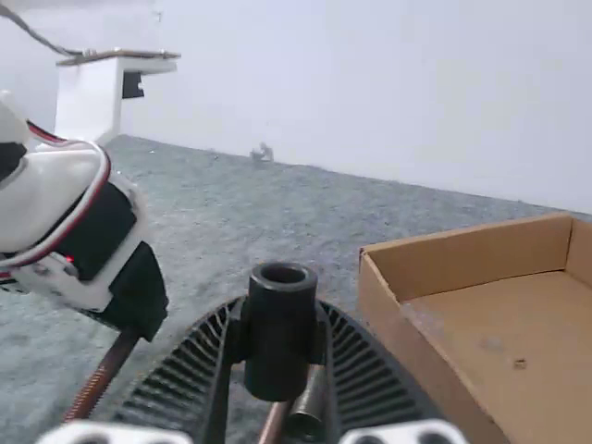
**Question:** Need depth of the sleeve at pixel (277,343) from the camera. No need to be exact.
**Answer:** 0.11 m

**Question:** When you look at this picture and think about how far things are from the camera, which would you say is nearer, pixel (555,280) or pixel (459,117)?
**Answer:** Pixel (555,280)

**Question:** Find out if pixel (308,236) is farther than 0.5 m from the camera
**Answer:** No

